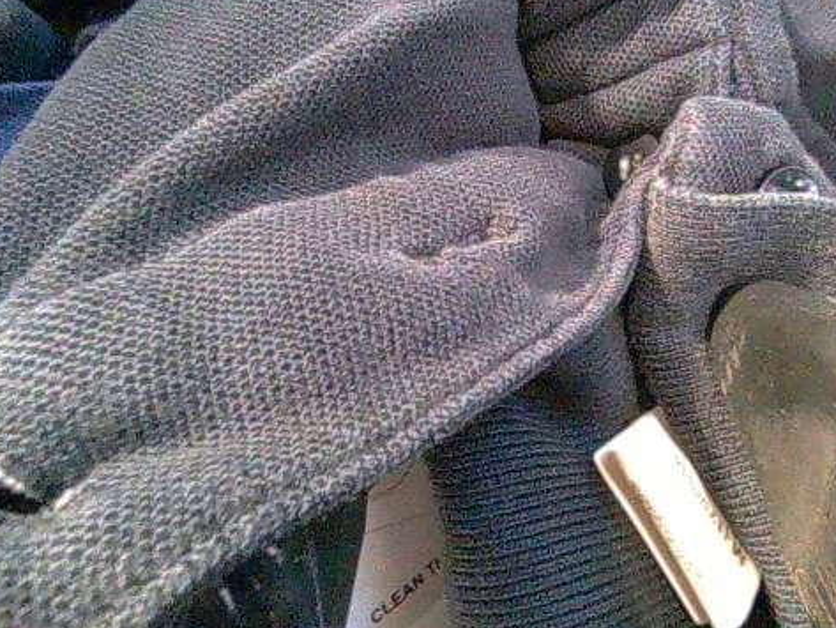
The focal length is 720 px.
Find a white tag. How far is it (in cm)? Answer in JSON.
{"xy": [676, 515], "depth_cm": 9.0}
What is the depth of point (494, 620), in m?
0.085
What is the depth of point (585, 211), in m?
0.093
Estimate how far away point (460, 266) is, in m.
0.070
